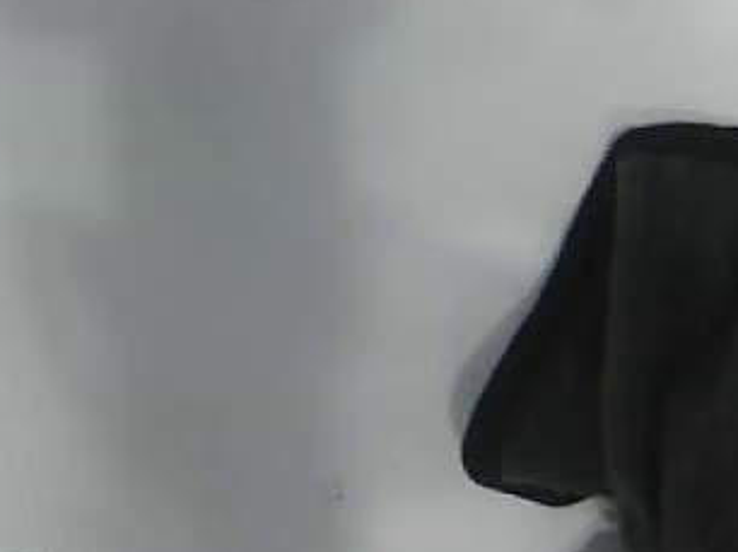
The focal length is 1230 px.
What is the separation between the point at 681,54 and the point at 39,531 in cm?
18.9

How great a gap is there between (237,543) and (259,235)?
2.87 inches

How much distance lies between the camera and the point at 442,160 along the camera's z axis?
276mm

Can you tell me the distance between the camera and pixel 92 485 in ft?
1.00

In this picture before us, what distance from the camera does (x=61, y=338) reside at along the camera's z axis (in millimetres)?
306

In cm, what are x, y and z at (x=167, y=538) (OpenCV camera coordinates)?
(-4.8, 6.3, 29.8)

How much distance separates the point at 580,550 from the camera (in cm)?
26.7

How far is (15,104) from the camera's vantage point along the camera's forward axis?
310 mm

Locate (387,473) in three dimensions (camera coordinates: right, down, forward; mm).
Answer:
(4, 45, 281)

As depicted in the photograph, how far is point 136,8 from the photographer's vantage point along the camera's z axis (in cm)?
30.0

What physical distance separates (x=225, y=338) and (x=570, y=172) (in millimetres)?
90

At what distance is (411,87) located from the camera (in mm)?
278

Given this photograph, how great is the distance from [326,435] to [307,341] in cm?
2.2

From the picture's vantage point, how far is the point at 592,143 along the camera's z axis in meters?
0.26

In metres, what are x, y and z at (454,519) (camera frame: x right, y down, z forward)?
(0.019, 0.055, 0.276)

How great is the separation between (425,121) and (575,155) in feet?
0.11

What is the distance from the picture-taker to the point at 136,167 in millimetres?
300

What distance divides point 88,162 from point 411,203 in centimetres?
8.1
